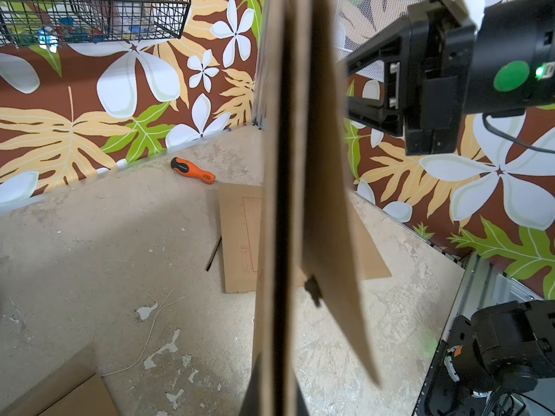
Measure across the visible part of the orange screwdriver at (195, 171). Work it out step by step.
Real size ≈ 10.8 cm
Edges: (171, 162), (214, 178)
Apparent size = √((214 - 171)² + (178 - 162)²) = 46 px
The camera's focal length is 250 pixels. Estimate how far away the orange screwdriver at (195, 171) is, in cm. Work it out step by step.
Distance = focal length × real size / apparent size = 250 × 10.8 / 46 = 58.7 cm
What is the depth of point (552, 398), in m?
0.418
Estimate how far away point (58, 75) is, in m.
0.452
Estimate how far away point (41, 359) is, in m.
0.332
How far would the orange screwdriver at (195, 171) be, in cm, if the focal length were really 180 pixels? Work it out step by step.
Distance = focal length × real size / apparent size = 180 × 10.8 / 46 = 42.3 cm
